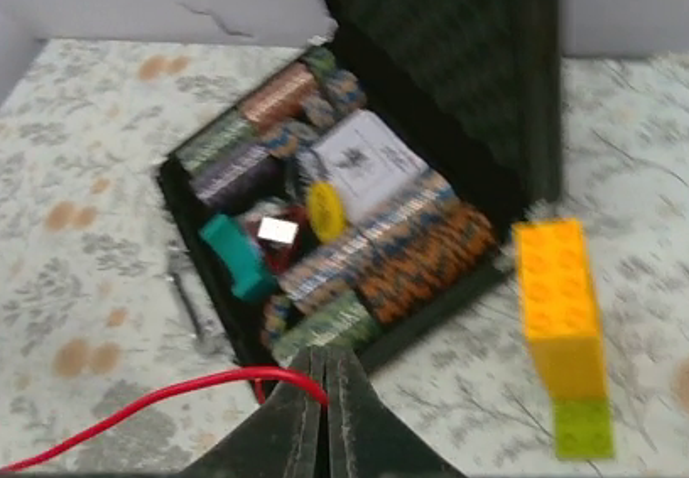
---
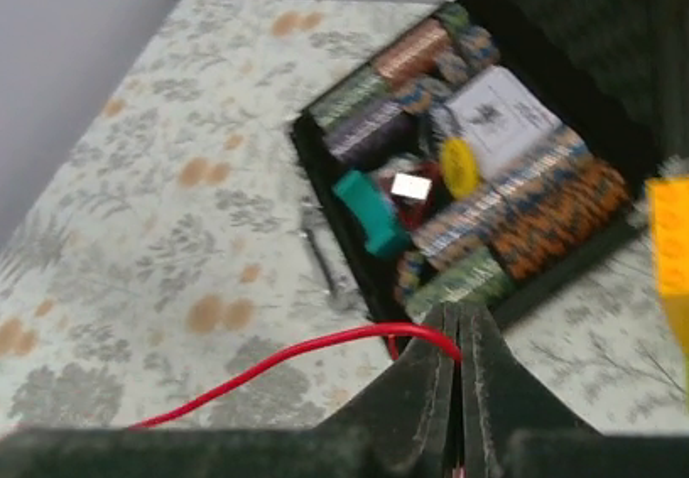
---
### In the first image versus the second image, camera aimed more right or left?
right

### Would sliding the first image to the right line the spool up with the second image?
yes

